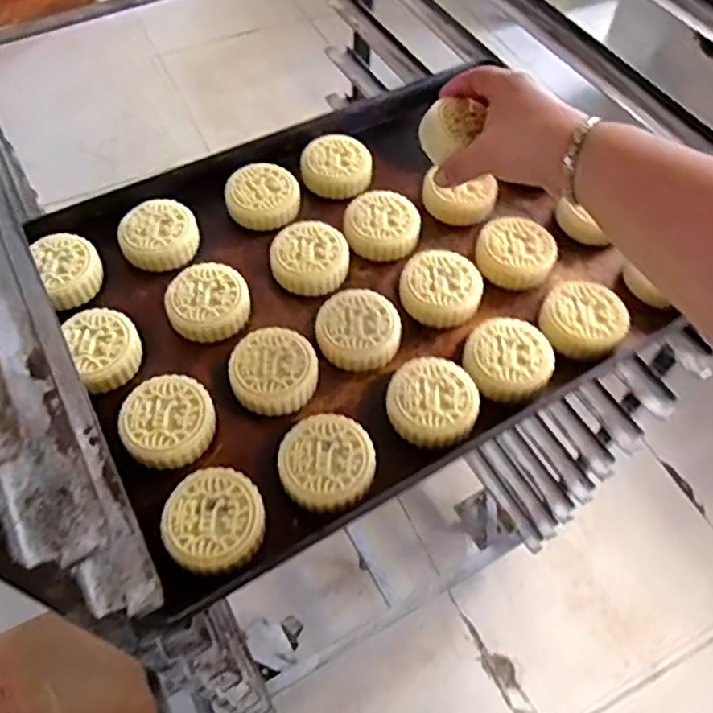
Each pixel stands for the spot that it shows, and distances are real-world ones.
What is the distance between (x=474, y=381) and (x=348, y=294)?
133 millimetres

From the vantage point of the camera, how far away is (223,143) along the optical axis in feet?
7.108

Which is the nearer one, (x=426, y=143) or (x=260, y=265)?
(x=426, y=143)

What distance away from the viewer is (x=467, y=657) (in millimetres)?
1258

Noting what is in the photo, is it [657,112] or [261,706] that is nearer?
[657,112]

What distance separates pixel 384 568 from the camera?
1.251m

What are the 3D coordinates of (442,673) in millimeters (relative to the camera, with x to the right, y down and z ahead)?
(168, 619, 1246)

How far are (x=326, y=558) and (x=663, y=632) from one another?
711 mm

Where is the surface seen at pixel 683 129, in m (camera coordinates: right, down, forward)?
(0.300, -0.208, 0.584)

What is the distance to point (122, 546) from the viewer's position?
36.9 centimetres

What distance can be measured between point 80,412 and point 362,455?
0.196 m

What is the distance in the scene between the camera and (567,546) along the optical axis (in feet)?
4.559

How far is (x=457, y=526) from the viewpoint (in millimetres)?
1412

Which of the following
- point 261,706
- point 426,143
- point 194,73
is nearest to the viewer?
point 426,143

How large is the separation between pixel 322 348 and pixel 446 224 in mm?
196

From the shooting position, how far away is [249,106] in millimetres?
2135

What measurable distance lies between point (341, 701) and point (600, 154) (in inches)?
44.06

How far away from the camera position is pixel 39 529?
276 millimetres

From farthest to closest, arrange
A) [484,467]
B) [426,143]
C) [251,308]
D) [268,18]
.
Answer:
[268,18] → [484,467] → [251,308] → [426,143]

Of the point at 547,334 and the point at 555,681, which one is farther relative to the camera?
the point at 555,681

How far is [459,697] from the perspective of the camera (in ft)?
4.029

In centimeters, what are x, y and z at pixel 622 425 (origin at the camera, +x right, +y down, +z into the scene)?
(35.0, 9.1, 83.9)

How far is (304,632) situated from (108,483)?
1.001 meters
